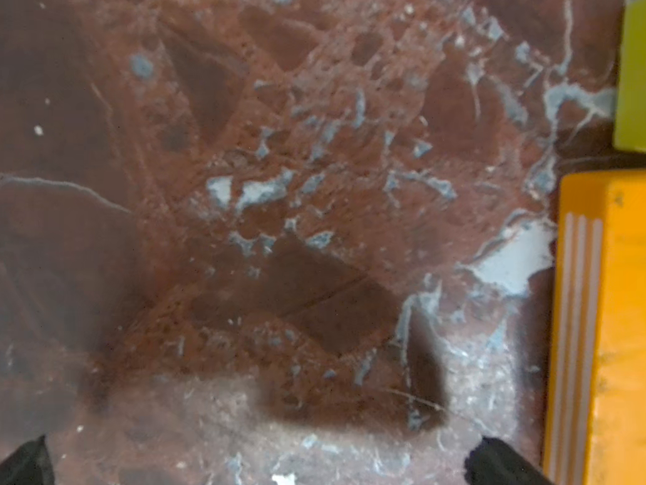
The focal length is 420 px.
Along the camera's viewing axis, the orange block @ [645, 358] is 3.5 in out.
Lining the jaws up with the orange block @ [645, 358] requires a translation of 3.2 in to the right and 1.0 in up.
